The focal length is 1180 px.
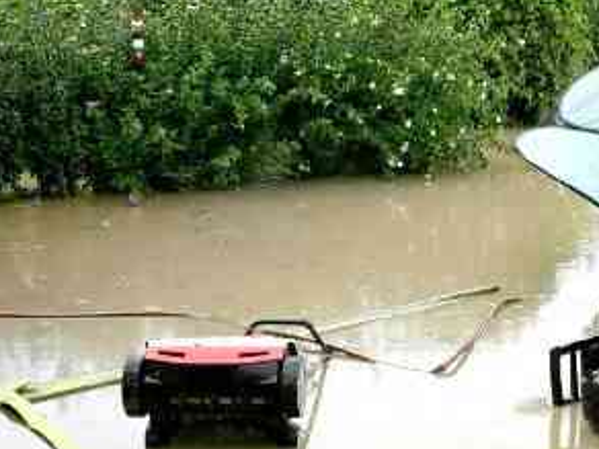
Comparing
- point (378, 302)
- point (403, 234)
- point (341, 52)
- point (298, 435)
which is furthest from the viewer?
point (341, 52)

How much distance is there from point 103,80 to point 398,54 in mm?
2381

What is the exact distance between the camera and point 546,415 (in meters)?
4.48

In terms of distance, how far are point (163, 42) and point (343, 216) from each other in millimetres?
1918

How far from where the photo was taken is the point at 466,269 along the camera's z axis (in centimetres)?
696

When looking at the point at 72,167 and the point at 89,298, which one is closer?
the point at 89,298

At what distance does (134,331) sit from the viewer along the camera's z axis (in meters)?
5.94

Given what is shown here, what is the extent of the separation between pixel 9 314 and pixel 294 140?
3816 millimetres

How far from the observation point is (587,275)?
6.70 m

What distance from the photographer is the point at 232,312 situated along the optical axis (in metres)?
6.12

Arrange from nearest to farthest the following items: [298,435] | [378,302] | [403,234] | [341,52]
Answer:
1. [298,435]
2. [378,302]
3. [403,234]
4. [341,52]

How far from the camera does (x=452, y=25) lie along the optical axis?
35.3 feet

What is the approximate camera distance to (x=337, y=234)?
792cm

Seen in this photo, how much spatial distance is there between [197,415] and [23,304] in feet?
8.50

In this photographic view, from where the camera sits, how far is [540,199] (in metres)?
9.09

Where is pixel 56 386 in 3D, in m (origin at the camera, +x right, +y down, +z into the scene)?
(-0.99, 0.67, 5.10)

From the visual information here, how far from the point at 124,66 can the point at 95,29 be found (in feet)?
1.41

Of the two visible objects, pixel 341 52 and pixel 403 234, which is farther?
pixel 341 52

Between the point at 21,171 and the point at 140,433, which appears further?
the point at 21,171

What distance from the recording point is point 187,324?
5962 millimetres

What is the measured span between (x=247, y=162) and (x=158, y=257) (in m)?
2.25

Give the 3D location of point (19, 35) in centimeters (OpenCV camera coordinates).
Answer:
(-200, -137, 914)

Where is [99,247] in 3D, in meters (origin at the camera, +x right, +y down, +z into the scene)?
(-1.23, 0.15, 7.72)
